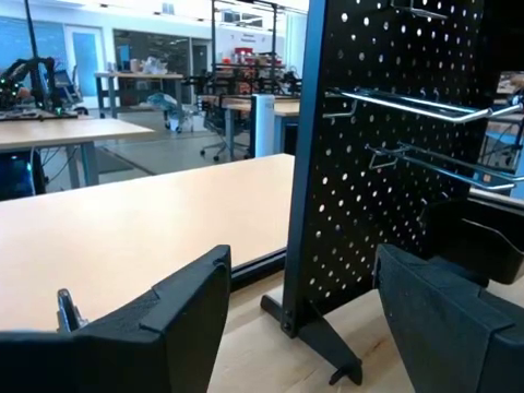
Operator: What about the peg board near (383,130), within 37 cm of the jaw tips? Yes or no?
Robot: yes
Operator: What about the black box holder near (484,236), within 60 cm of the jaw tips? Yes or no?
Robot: yes
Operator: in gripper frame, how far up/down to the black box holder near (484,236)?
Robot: down by 10.8 cm
